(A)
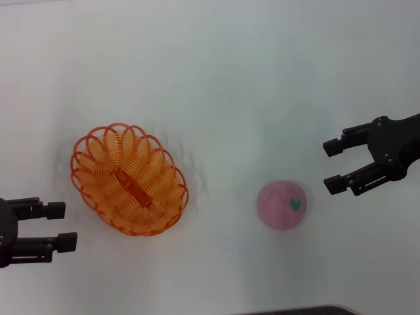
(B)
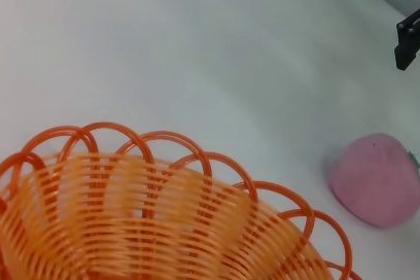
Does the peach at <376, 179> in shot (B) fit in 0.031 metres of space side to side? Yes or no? No
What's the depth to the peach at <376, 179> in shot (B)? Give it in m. 0.400
